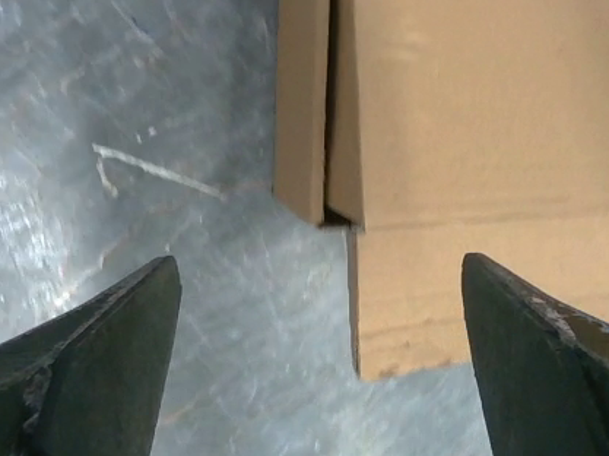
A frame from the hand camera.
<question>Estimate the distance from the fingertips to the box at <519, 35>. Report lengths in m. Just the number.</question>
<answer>0.154</answer>
